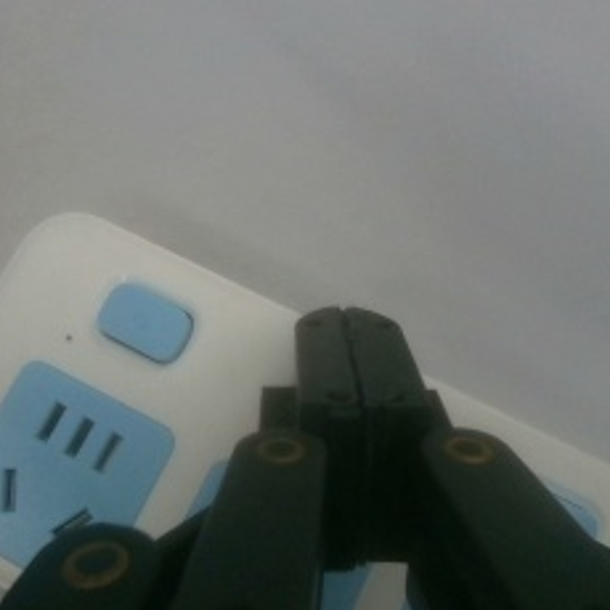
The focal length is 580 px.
> How long would the blue button at column 141, row 319 be if I held it up to a ruler in centimetres? Roughly is fine.
~2 cm
> The power strip at column 86, row 415 from the blue button at column 141, row 319, distance in centimetres? Roughly is fine.
~2 cm
